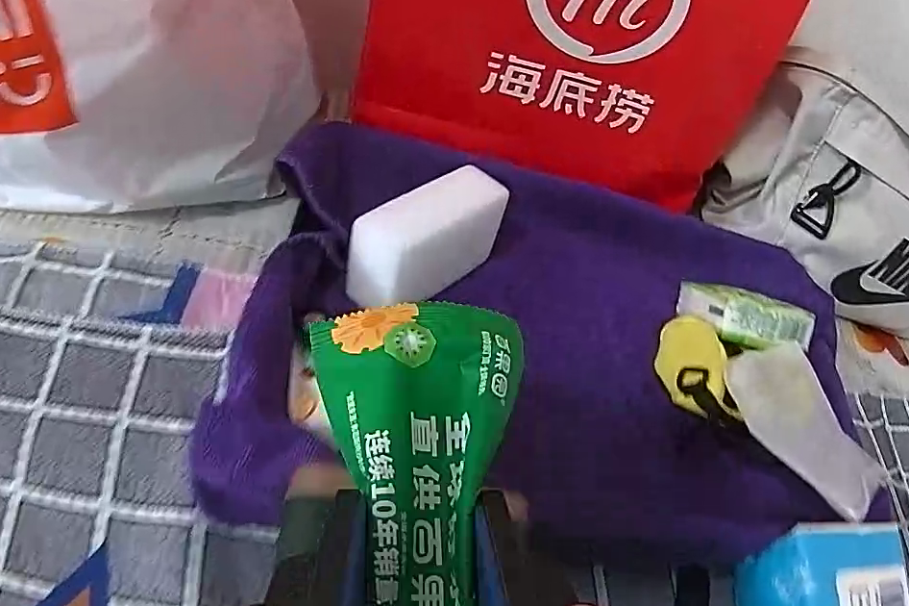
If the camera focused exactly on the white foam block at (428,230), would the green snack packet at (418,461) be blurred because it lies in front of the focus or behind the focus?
In front of the focus
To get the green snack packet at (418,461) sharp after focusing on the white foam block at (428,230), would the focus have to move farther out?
No
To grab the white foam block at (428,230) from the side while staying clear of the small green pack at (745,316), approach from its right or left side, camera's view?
Left
